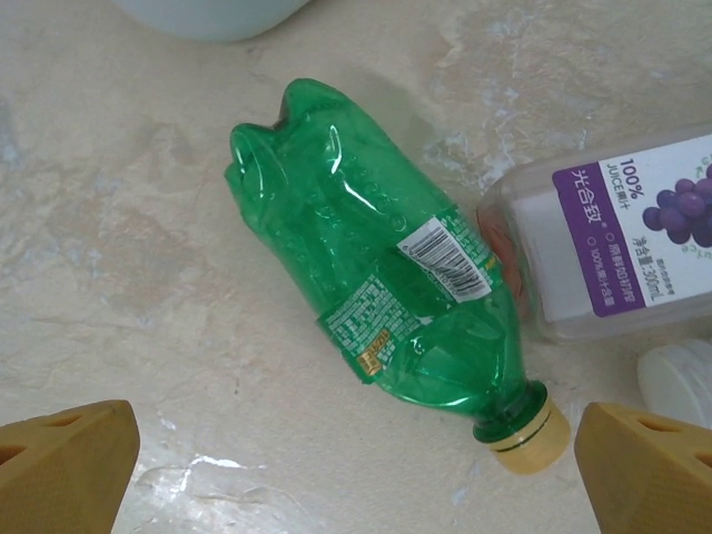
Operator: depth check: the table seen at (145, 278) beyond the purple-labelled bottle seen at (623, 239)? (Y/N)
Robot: Y.
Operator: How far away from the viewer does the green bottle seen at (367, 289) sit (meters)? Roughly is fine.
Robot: Approximately 0.15 m.
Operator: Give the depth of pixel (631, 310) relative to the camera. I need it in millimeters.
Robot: Approximately 144 mm.
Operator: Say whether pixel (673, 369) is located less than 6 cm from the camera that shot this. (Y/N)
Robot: N.
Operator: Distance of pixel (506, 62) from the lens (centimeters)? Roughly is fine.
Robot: Approximately 20 cm.
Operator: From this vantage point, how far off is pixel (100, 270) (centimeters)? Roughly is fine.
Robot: Approximately 19 cm.
